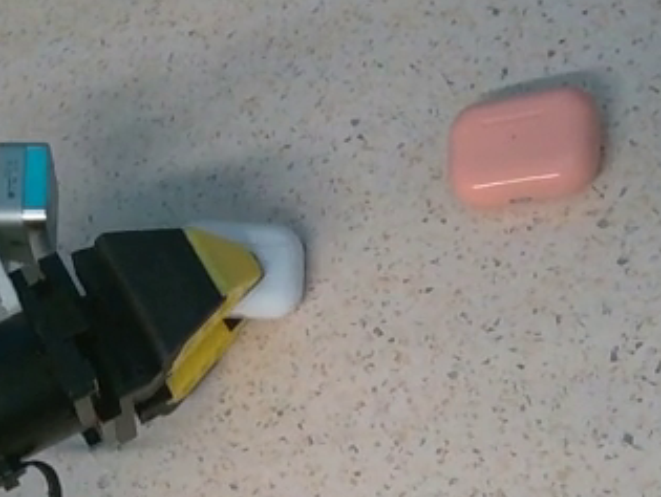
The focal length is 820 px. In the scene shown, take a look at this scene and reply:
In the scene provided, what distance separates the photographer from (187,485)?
38.0cm

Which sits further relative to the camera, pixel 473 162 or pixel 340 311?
pixel 340 311

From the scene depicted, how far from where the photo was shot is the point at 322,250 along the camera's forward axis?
0.388 meters

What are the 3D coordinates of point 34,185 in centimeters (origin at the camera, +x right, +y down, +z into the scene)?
(-12.2, -2.6, 33.6)

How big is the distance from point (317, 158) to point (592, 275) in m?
0.146

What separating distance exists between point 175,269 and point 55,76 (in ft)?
0.847

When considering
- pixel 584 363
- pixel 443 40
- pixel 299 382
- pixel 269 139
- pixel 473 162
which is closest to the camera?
pixel 584 363

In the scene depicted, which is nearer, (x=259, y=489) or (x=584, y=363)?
(x=584, y=363)

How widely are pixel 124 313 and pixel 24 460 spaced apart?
73 millimetres

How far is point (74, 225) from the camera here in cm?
47.7

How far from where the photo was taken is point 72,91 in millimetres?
517

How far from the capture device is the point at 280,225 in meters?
0.405

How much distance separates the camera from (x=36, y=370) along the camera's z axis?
30.3 cm

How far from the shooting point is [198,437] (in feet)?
1.265

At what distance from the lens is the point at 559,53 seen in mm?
364

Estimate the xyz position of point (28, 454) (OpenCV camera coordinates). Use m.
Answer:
(-0.120, 0.081, 0.313)

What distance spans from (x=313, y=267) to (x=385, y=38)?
116mm

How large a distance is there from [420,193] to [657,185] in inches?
3.83

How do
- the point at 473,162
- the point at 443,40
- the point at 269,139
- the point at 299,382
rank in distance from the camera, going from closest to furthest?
the point at 473,162
the point at 299,382
the point at 443,40
the point at 269,139

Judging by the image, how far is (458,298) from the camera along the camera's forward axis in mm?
347

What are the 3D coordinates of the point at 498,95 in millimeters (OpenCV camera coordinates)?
(72, -65, 371)

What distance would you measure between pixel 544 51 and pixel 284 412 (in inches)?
7.57

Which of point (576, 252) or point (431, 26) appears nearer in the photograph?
point (576, 252)
